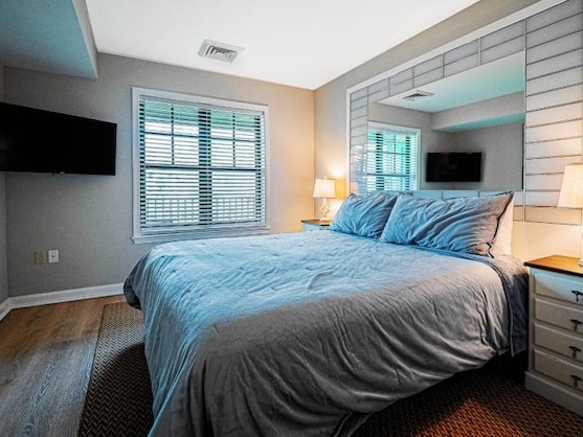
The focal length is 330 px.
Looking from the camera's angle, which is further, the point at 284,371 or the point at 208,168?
the point at 208,168

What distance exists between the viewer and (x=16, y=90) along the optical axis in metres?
3.16

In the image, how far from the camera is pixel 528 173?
215cm

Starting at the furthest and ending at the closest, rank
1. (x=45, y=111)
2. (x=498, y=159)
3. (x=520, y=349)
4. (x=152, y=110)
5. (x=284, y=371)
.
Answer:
(x=152, y=110), (x=45, y=111), (x=498, y=159), (x=520, y=349), (x=284, y=371)

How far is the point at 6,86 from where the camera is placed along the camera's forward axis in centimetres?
313

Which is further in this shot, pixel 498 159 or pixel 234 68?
pixel 234 68

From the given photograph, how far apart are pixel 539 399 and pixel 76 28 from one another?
12.2 ft

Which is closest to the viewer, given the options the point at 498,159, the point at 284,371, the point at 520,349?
the point at 284,371

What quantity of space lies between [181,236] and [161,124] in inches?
50.2

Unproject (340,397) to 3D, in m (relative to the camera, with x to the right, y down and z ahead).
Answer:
(0.18, 0.64, 1.18)

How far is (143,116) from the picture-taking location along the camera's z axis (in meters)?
3.68

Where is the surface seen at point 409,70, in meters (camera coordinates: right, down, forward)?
(1.09, -1.36, 3.01)

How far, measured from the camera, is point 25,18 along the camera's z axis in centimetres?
228

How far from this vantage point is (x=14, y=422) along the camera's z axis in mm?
1653

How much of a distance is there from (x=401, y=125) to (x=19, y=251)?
12.6 feet

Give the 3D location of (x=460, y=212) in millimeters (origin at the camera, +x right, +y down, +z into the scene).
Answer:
(1125, -38, 2166)

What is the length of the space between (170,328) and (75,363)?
137cm

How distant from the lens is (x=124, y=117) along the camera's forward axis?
11.8 feet

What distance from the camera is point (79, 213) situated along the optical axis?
3.47 meters

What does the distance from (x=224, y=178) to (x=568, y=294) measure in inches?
137

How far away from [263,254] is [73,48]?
7.49 feet

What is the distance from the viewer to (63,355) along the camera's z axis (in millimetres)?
2313

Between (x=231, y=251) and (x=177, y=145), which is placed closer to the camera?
(x=231, y=251)
